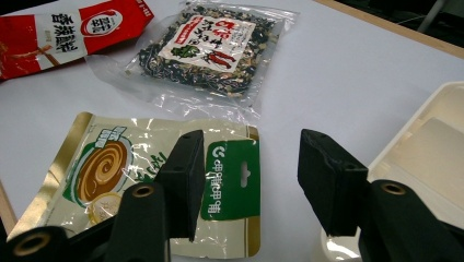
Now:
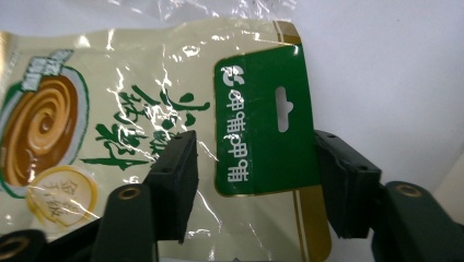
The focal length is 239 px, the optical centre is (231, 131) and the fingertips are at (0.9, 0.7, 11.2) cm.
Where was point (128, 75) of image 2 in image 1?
[157, 145]
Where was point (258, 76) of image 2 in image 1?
[233, 154]
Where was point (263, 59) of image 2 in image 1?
[236, 145]
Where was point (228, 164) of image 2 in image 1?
[209, 202]
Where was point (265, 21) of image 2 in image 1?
[241, 124]
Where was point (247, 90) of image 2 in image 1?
[225, 160]
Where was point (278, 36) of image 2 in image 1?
[247, 134]
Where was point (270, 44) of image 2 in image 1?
[242, 137]
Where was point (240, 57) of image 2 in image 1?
[224, 142]
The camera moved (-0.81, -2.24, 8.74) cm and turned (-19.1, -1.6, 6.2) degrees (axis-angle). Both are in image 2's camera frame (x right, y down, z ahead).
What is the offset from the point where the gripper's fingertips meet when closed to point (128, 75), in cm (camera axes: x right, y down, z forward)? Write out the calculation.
Same point in image 1: (157, 145)
Lens distortion: small
With the camera's turn undone = (157, 145) rotated by (19.1, 1.6, -6.2) degrees = (160, 72)
Shift in x = 160 − 128 = 32 px
Pixels from centre = 160 − 231 = -71 px
Depth = (focal length × move right − pixels from centre × move ahead) ÷ shift = (239 × (-0.81) − (-71) × 8.74) ÷ 32 = (-193.59 − (-620.54)) ÷ 32 = 426.95 ÷ 32 = 13.3 cm
Right of the camera = (x − centre x) × depth ÷ focal length = (128 − 231) × 13.3 ÷ 239 = -5.7 cm
Down from the camera = (y − centre y) × depth ÷ focal length = (75 − 131) × 13.3 ÷ 239 = -3.1 cm
Offset = (right, down, depth) − fingertips = (-5.7, -3.1, 13.3) − (0.9, 0.7, 11.2) = (-6.6, -3.8, 2.1) cm
Would the fingertips close on that exact spot? no
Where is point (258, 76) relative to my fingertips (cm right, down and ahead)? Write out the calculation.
Same point in image 1: (233, 154)
Lens distortion: small
With the camera's turn undone = (233, 154) rotated by (19.1, 1.6, -6.2) degrees = (238, 73)
Shift in x = 238 − 258 = -20 px
Pixels from centre = 238 − 231 = 7 px
Depth = (focal length × move right − pixels from centre × move ahead) ÷ shift = (239 × (-0.81) − 7 × 8.74) ÷ (-20) = (-193.59 − 61.18) ÷ (-20) = -254.77 ÷ (-20) = 12.7 cm
Right of the camera = (x − centre x) × depth ÷ focal length = (258 − 231) × 12.7 ÷ 239 = 1.4 cm
Down from the camera = (y − centre y) × depth ÷ focal length = (76 − 131) × 12.7 ÷ 239 = -2.9 cm
Offset = (right, down, depth) − fingertips = (1.4, -2.9, 12.7) − (0.9, 0.7, 11.2) = (0.5, -3.6, 1.5) cm
Would the fingertips close on that exact spot? no
